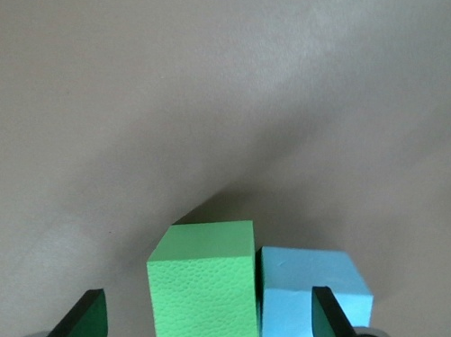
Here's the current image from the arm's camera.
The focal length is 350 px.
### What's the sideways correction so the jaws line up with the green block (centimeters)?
left 0.6

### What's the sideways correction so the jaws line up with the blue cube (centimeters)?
right 4.9

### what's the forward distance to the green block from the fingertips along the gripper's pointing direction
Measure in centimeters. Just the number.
3.2

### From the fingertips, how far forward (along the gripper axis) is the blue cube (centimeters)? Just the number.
5.6

